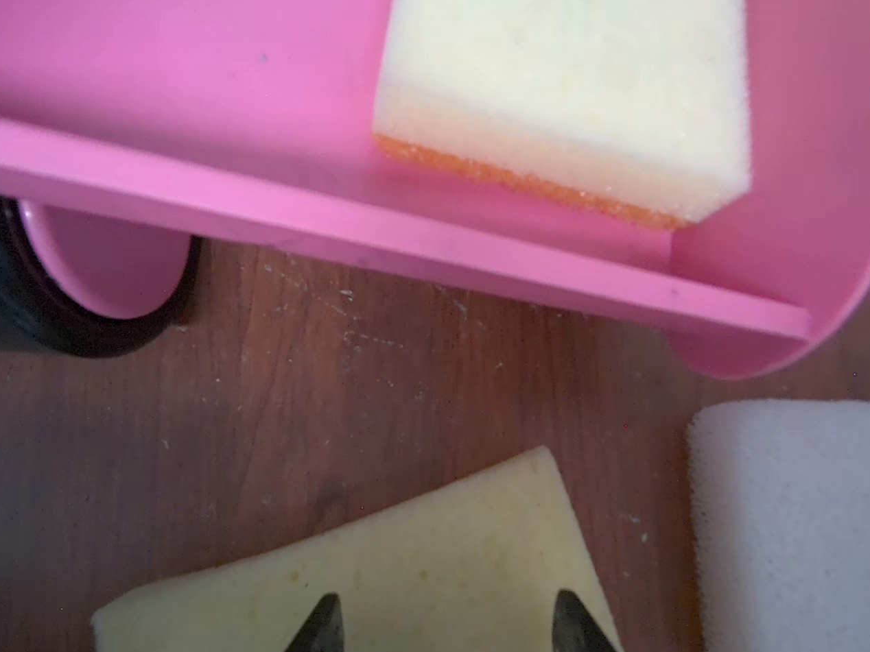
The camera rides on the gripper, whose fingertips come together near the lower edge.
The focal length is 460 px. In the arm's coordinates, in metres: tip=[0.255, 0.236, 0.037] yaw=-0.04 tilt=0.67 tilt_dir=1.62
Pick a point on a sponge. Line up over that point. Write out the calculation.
Sponge: at (563, 76)
Where the gripper would land: (461, 585)
Gap right in the image ≈ 0.020 m
Gap up in the image ≈ 0.094 m
Image right, in the arm's axes = (cos(yaw), sin(yaw)) = (cos(-0.04), sin(-0.04)) = (0.999, -0.040)
Image up, in the arm's axes = (-sin(yaw), cos(yaw)) = (0.040, 0.999)
Move = gap right × image right + gap up × image up = 0.020 × (0.999, -0.040) + 0.094 × (0.040, 0.999) = (0.024, 0.093) m
New position = tip + move = (0.255, 0.236) + (0.024, 0.093) = (0.279, 0.329) m
Distance to move = √(0.024² + 0.093²) = 0.096 m
Already lined up (within 0.02 m)? 0.096 ≥ 0.02, so no
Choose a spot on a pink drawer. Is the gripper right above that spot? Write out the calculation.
Pink drawer: at (101, 61)
Where the gripper would land: (461, 585)
Gap right in the image ≈ -0.062 m
Gap up in the image ≈ 0.095 m
Image right, in the arm's axes = (cos(yaw), sin(yaw)) = (cos(-0.04), sin(-0.04)) = (0.999, -0.040)
Image up, in the arm's axes = (-sin(yaw), cos(yaw)) = (0.040, 0.999)
Move = gap right × image right + gap up × image up = -0.062 × (0.999, -0.040) + 0.095 × (0.040, 0.999) = (-0.058, 0.097) m
New position = tip + move = (0.255, 0.236) + (-0.058, 0.097) = (0.197, 0.333) m
Distance to move = √((-0.058)² + 0.097²) = 0.113 m
Lined up (within 0.02 m)? 0.113 ≥ 0.02, so no
